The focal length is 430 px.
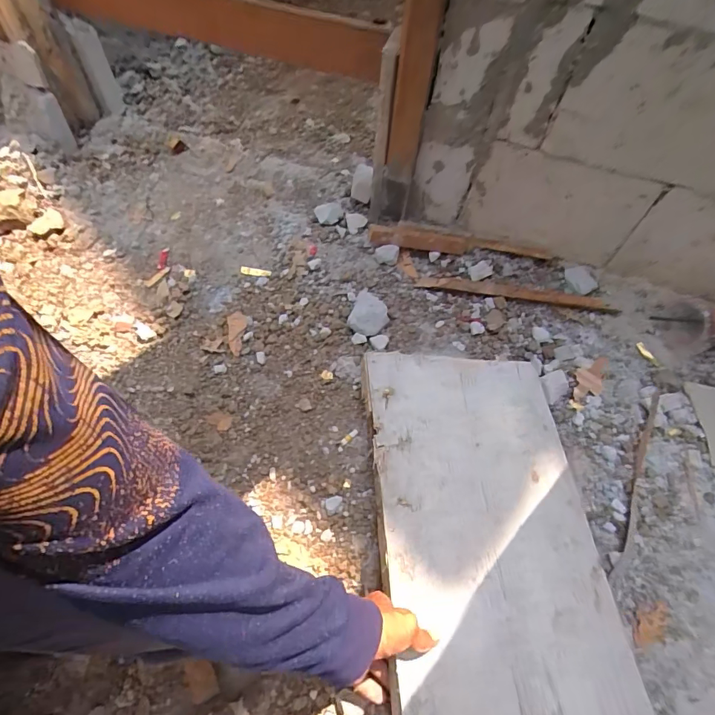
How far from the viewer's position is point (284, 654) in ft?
1.13

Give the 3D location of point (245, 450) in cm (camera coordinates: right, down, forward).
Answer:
(-17.4, 14.5, 67.6)

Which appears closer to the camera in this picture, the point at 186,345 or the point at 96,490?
the point at 96,490

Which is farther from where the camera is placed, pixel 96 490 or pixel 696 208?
pixel 696 208

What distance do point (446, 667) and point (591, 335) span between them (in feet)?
2.02

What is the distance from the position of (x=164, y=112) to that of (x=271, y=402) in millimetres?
919

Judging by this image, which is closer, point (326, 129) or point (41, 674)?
point (41, 674)

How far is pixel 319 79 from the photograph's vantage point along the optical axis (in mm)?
1293

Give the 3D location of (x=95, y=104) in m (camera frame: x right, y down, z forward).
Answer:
(-0.671, -0.648, 1.115)

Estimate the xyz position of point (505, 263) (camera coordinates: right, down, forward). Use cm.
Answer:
(30.2, -19.2, 88.7)

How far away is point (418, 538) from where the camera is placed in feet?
1.79

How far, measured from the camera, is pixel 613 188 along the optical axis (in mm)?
760

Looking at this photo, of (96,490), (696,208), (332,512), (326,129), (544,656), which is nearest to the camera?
(96,490)

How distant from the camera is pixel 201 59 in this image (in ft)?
4.27

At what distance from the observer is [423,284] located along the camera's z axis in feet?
2.75

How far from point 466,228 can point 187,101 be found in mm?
889

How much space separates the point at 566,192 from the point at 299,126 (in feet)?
2.63

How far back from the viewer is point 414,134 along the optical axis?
81.0cm

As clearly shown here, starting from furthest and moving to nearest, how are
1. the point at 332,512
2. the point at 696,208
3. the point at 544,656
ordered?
the point at 696,208 > the point at 332,512 > the point at 544,656

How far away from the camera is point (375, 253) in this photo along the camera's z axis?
873 millimetres

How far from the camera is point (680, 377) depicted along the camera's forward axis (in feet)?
2.59

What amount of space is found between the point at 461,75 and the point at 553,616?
0.80 m

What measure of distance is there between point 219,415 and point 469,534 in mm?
417
